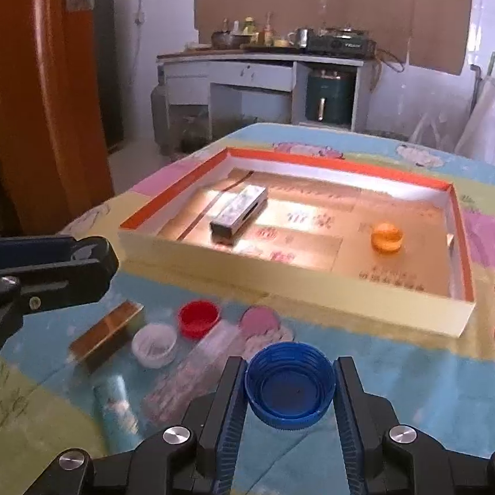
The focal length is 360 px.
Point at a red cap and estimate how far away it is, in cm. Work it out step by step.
Location: (198, 317)
Endpoints: (179, 335), (212, 302)
Size in pixels = √((212 − 179)² + (335 − 302)²) = 47 px
True size ≈ 3.3 cm
Distance = focal length × true size / size in pixels = 360 × 3.3 / 47 = 25.3 cm
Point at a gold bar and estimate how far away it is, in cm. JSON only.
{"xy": [106, 333], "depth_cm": 21.4}
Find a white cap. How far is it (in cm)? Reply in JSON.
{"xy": [154, 343], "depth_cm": 21.8}
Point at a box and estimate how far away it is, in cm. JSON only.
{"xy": [299, 279], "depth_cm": 25.3}
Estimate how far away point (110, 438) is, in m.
0.161
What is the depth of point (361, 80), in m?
1.522
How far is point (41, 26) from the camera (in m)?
0.221
